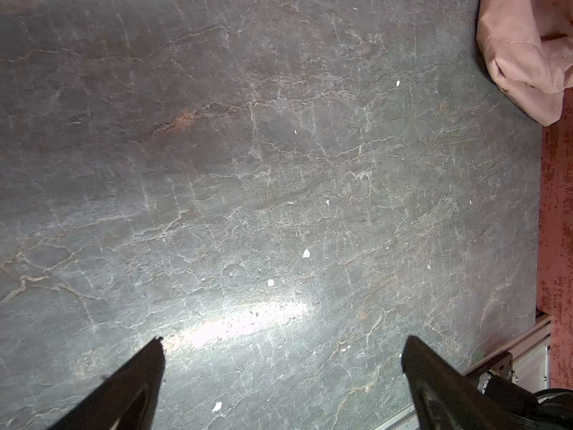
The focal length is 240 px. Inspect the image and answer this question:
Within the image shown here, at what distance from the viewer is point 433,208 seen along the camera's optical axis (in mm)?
364

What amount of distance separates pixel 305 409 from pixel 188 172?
26.9cm

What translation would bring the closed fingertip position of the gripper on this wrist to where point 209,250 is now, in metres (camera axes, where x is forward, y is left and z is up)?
(0.123, 0.067, 0.021)

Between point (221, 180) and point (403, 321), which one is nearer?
point (221, 180)

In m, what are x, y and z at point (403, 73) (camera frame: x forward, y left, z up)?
(0.321, -0.155, 0.175)

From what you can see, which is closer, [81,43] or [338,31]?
[81,43]

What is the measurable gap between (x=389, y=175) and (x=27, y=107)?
0.346m

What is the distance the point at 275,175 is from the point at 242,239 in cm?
6.8

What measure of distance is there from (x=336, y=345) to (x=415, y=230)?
0.611ft

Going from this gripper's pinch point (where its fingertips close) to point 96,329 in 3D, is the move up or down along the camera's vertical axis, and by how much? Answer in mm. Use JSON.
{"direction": "down", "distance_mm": 31}

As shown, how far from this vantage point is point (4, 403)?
6.32 inches

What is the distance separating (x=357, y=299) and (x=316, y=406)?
0.402ft

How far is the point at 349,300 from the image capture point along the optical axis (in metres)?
0.296

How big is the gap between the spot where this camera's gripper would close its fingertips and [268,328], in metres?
0.165

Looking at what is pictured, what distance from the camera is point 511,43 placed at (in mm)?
376

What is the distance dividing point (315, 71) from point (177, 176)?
0.579 ft

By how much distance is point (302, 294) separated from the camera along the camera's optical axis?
10.41 inches

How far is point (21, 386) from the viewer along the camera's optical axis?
16.4 centimetres

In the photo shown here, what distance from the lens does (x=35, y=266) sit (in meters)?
0.164

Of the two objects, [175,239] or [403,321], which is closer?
[175,239]

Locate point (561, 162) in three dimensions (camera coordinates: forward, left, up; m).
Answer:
(0.551, -0.621, 0.111)

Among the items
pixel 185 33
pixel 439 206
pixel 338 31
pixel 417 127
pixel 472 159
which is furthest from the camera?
pixel 472 159

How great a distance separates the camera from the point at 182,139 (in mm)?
203

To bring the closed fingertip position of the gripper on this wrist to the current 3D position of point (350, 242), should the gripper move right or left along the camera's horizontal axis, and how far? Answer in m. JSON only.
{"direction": "right", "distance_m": 0.078}

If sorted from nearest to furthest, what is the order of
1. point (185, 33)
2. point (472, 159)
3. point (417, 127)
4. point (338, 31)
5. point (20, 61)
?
point (20, 61) < point (185, 33) < point (338, 31) < point (417, 127) < point (472, 159)

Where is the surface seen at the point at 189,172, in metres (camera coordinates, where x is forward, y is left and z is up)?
(0.206, 0.083, 0.034)

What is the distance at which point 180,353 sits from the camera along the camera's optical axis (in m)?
0.210
